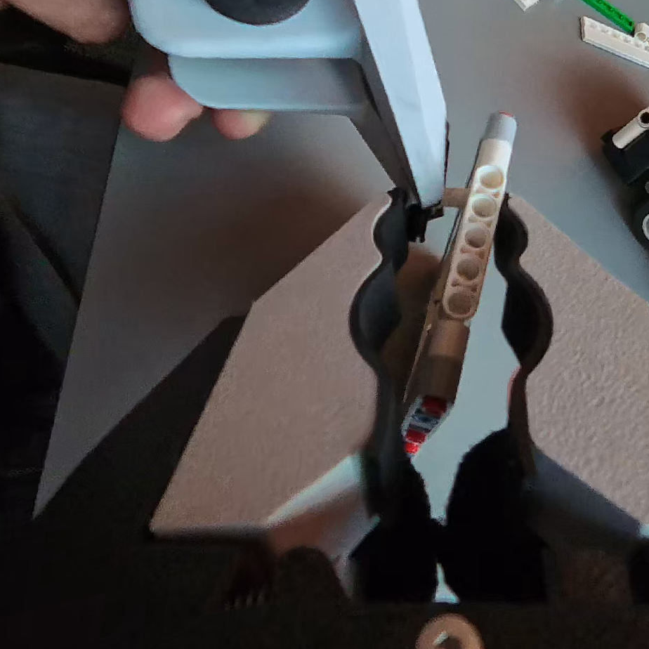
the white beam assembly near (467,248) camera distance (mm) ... 120
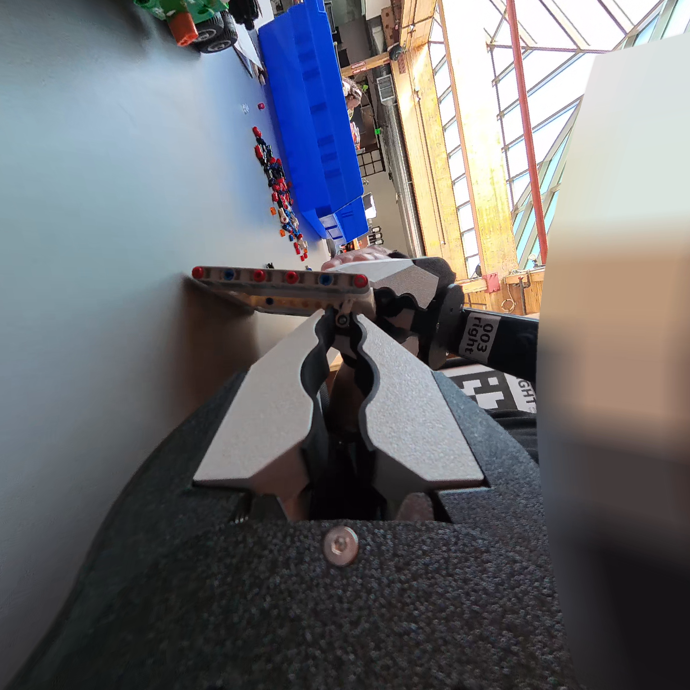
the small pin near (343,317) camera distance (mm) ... 143
